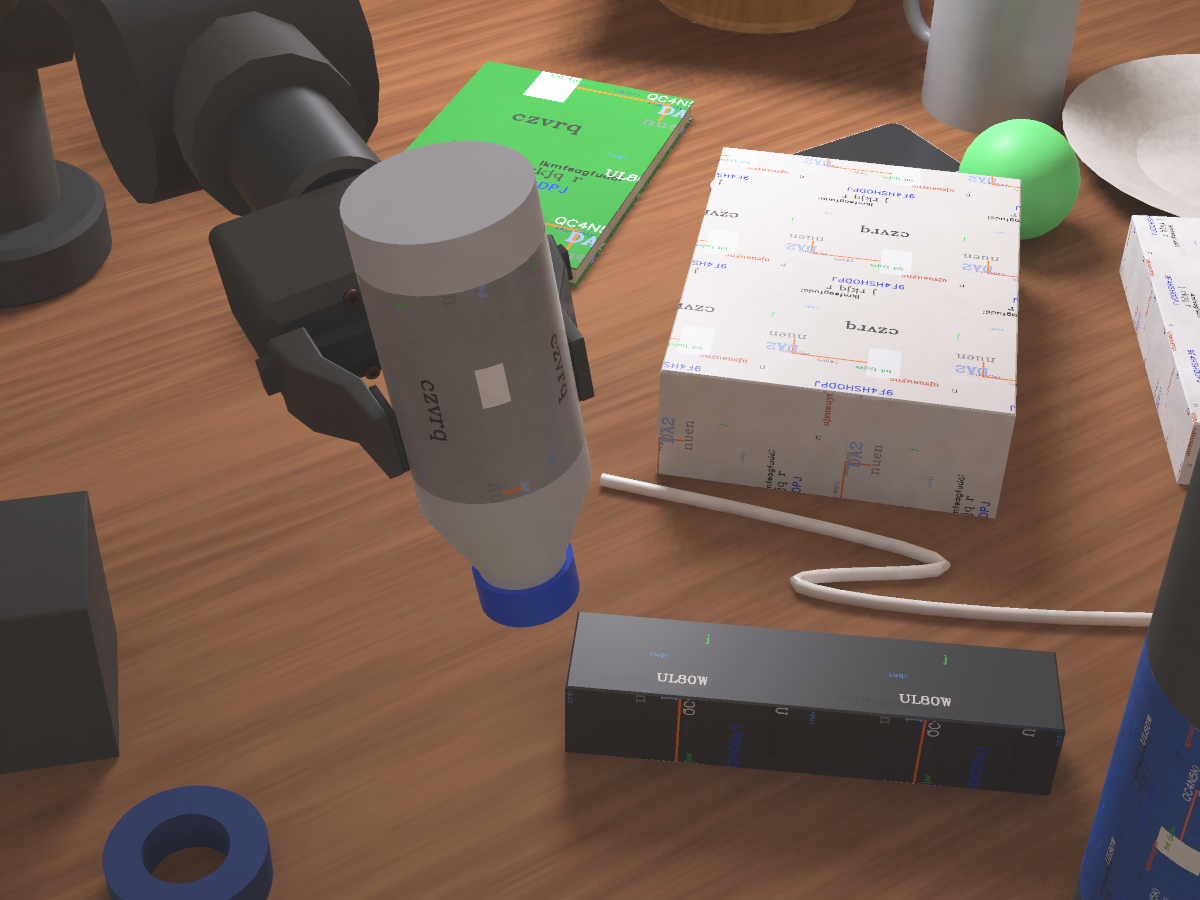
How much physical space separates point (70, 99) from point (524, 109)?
28.6cm

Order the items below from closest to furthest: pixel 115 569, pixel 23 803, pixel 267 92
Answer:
pixel 267 92
pixel 23 803
pixel 115 569

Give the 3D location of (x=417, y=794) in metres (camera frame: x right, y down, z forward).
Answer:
(-0.071, 0.134, 0.718)

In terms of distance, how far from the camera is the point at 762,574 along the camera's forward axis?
0.82 metres

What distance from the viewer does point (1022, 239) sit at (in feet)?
3.38

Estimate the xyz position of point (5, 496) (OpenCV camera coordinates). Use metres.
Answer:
(-0.275, 0.022, 0.853)

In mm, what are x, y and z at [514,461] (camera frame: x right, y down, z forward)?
(-23, 3, 485)

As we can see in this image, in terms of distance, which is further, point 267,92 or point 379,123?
point 379,123

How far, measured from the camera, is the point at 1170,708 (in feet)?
1.81

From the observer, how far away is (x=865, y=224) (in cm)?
93.6

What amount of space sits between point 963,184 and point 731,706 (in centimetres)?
37.9

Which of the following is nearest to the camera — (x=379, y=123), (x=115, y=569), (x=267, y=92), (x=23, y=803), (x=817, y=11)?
(x=267, y=92)

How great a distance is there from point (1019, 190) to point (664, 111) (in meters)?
0.25

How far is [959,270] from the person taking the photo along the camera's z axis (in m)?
0.90

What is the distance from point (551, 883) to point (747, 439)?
0.818 feet

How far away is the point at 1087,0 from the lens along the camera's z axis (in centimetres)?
128.8

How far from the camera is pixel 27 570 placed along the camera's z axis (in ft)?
2.28

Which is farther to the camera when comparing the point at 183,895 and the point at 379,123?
the point at 379,123

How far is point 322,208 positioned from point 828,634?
286 millimetres

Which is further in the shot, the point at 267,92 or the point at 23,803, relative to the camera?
the point at 23,803

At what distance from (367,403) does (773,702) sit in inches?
10.68

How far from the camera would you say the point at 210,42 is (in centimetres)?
64.8

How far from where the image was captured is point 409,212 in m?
0.46
